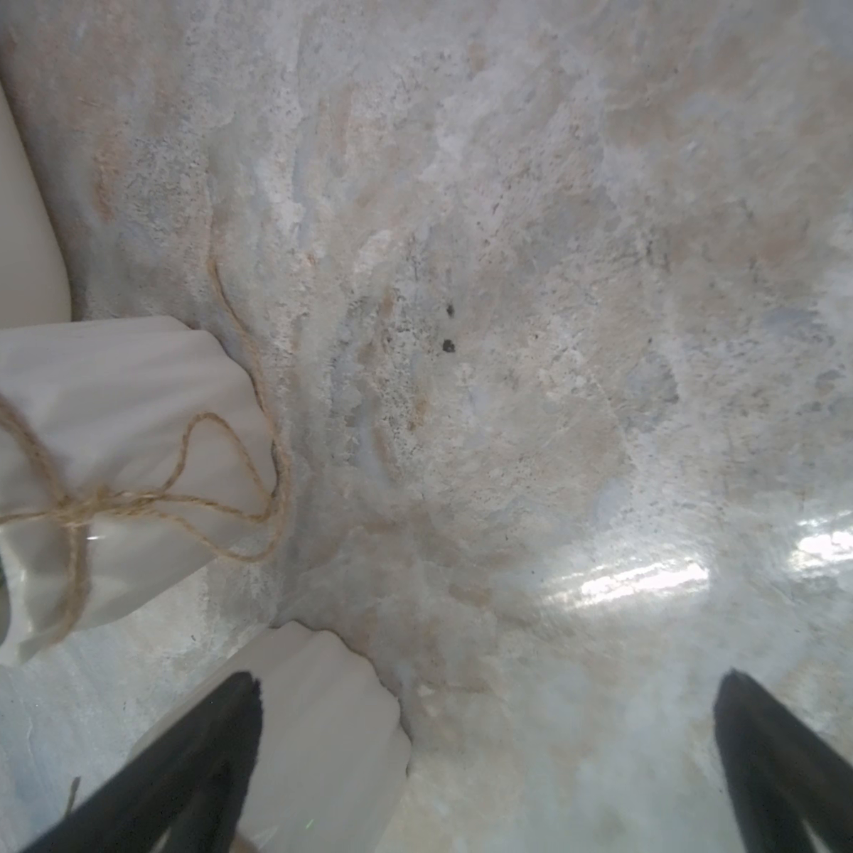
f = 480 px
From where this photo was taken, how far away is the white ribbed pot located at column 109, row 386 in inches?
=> 5.9 in
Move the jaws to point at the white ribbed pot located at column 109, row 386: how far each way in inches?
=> Left: 4.8 in, then up: 1.2 in
